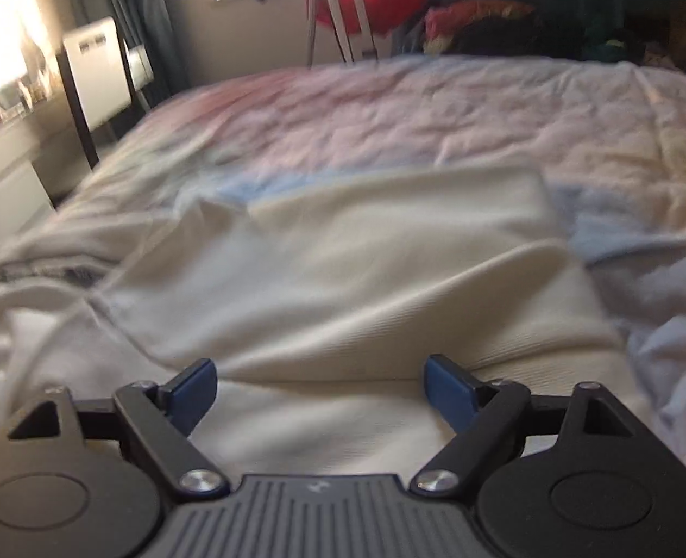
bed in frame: Yes
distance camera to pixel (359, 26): 1134 millimeters
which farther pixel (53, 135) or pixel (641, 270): Pixel (53, 135)
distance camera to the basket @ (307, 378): No basket visible
